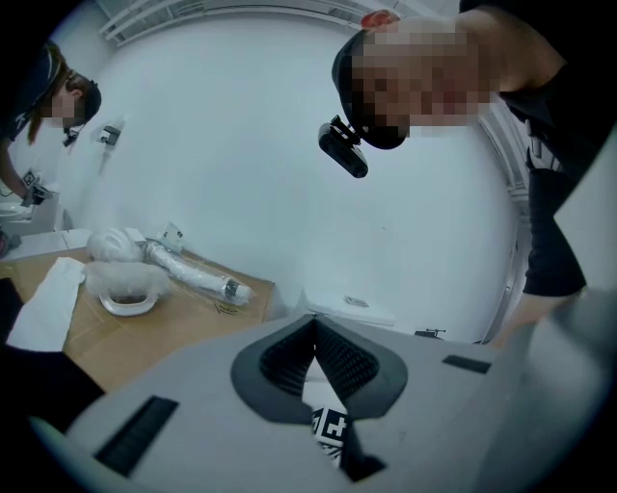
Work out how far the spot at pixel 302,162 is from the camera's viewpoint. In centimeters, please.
55.9 centimeters.
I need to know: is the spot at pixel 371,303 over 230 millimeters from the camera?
Yes.
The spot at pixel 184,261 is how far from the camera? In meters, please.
0.371 meters.
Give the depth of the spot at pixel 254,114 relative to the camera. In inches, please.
19.8 inches.
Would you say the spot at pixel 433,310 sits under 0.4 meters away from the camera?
No.
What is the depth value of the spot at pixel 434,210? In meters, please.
0.694 meters.
